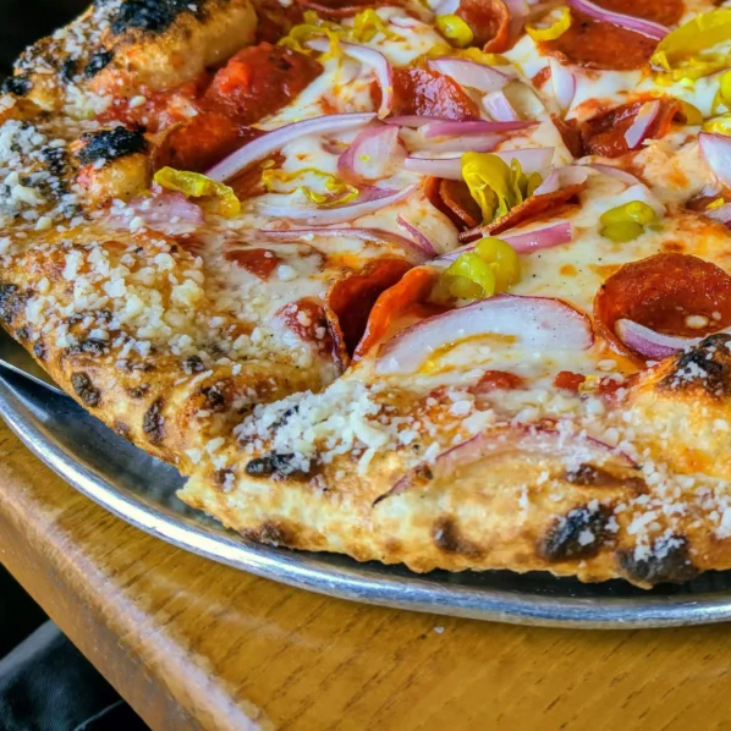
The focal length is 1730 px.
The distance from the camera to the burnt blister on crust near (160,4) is 55.0 centimetres.
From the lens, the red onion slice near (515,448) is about 38.9 centimetres away.
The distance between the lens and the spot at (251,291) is 44.8 centimetres.
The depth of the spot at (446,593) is 37.7 centimetres.
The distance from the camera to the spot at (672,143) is 50.7 centimetres.
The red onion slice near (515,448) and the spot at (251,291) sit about 9.8 centimetres from each other.
